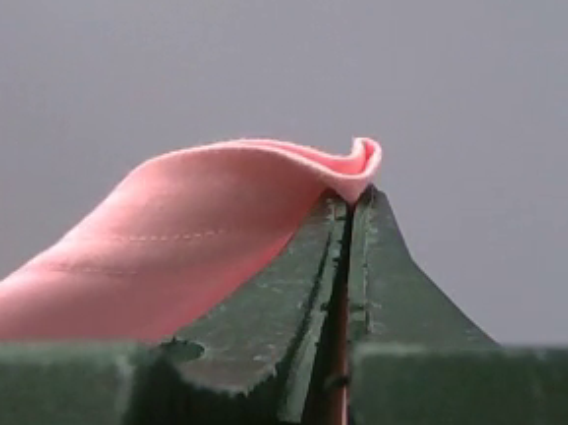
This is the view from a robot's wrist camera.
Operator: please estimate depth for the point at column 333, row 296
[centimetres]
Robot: 9.8 cm
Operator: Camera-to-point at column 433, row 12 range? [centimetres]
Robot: 65.6 cm
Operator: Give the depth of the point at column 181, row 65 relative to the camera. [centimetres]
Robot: 76.6 cm
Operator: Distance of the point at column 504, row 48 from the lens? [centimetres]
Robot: 64.4 cm
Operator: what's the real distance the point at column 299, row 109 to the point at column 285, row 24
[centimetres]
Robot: 8.1 cm
